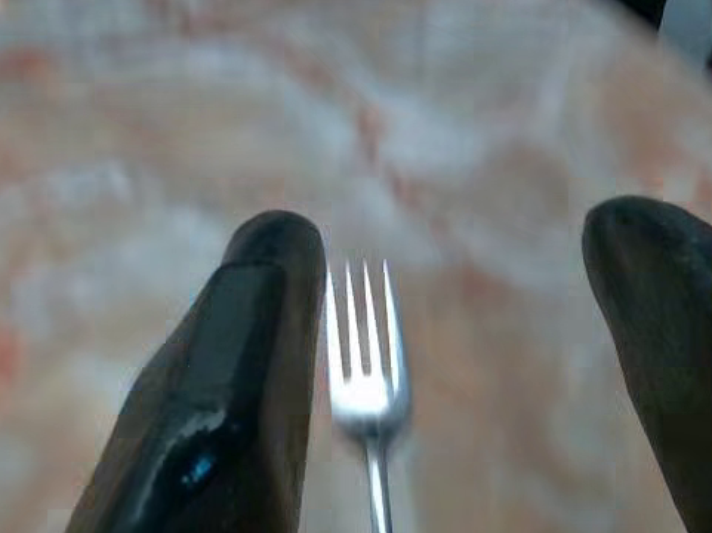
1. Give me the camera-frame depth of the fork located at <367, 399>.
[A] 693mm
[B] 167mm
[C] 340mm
[B]
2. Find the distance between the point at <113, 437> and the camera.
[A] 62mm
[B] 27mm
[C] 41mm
[A]
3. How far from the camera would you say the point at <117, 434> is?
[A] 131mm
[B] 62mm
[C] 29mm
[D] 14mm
[B]
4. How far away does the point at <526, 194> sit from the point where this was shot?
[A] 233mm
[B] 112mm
[A]
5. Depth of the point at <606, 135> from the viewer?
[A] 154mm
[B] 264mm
[B]
